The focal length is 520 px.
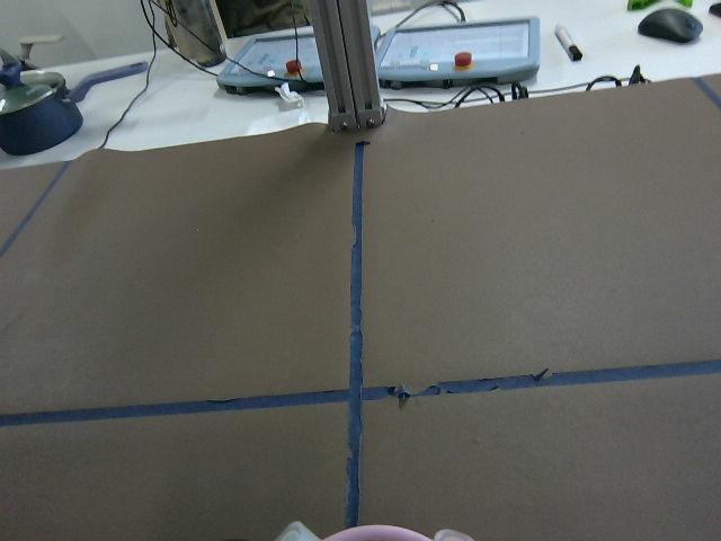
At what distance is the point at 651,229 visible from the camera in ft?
1.36

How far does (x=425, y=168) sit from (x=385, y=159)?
4.4 cm

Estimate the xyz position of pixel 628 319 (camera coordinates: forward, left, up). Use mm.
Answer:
(365, -186, -36)

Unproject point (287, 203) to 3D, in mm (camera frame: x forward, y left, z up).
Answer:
(507, 72, 64)

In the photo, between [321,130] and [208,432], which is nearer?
[208,432]

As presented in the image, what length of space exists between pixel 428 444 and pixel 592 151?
32.2 centimetres

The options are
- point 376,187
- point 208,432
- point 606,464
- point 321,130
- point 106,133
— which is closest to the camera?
point 606,464

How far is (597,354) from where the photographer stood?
0.35 m

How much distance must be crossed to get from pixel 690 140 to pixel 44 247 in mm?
629

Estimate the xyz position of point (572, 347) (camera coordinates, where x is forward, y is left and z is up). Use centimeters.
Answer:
(35.8, -14.5, -5.4)

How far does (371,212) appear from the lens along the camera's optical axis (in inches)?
18.87

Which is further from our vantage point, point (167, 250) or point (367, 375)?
point (167, 250)

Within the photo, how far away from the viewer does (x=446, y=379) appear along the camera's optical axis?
35.6 centimetres

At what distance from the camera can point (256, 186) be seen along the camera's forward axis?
533mm

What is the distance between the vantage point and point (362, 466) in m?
0.33

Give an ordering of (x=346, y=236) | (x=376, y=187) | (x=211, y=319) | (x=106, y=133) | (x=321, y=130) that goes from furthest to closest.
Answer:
(x=106, y=133), (x=321, y=130), (x=376, y=187), (x=346, y=236), (x=211, y=319)

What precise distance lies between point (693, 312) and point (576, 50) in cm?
60.7

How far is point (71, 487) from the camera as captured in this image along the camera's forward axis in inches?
13.68

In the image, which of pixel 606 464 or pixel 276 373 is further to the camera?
pixel 276 373

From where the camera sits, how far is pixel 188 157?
589 millimetres

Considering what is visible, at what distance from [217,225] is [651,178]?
1.296ft

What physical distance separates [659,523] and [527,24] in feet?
2.64

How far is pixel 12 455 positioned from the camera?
37.0 centimetres
